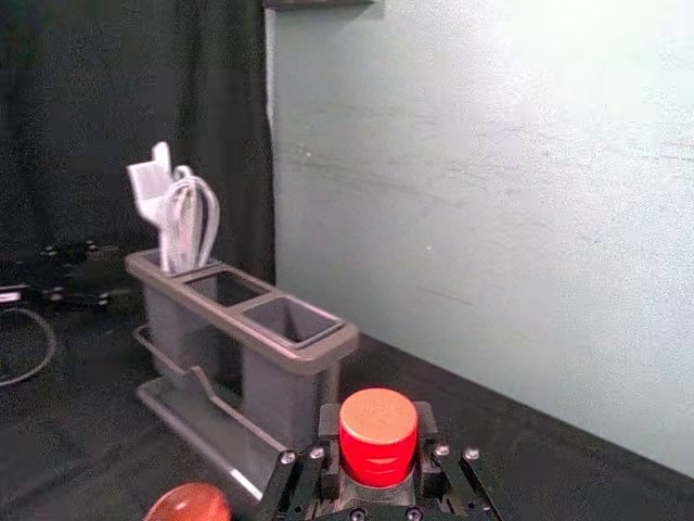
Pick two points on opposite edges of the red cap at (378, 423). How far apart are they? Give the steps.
Actual size ~ 3.0 cm
Endpoints: (378, 388), (378, 487)
Size in pixels = 487 - 388 = 99 px
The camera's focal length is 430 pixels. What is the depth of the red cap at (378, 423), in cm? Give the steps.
Distance from the camera = focal length * actual size / size in pixels = 430 * 3.0 / 99 = 13.0 cm
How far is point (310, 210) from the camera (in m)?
1.030
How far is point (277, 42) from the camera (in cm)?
95.4
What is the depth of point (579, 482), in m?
0.392
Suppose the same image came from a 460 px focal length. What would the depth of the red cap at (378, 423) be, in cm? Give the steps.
Distance from the camera = focal length * actual size / size in pixels = 460 * 3.0 / 99 = 13.9 cm
